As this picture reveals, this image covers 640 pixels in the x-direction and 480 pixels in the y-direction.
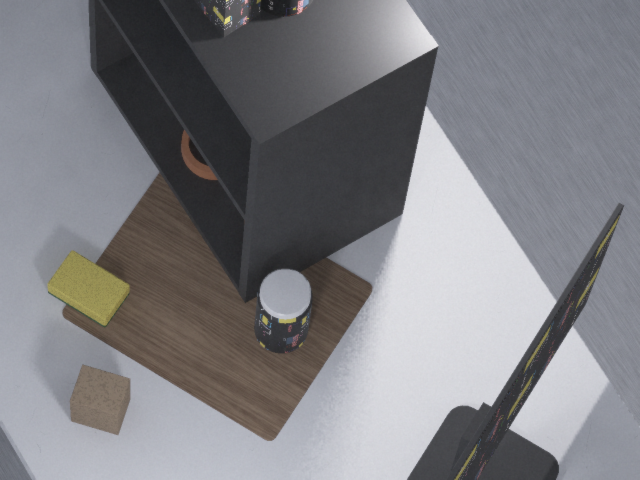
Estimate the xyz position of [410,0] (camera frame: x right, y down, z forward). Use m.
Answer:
(0.161, -0.426, 5.250)

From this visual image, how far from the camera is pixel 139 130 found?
410.9cm

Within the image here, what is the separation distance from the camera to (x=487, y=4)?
5.255 metres

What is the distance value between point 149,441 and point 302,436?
8.11 inches

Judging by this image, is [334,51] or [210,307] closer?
[334,51]

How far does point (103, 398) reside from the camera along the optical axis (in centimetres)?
388.7

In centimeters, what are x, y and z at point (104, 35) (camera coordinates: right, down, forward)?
(-29.6, -28.1, 404.8)

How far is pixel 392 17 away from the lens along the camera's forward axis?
362.0 cm

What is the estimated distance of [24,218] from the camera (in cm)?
407.0

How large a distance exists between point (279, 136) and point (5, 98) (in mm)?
701

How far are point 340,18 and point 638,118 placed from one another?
1661 mm

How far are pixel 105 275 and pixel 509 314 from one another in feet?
1.828

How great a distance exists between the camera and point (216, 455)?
395.6 cm

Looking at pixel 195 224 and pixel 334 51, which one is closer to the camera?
pixel 334 51

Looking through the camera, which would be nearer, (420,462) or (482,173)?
(420,462)

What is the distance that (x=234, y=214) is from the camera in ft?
13.351

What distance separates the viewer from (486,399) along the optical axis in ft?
13.149

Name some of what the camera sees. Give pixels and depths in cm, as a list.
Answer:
- box [100,399]: 388.6 cm
- sponge [88,288]: 400.0 cm
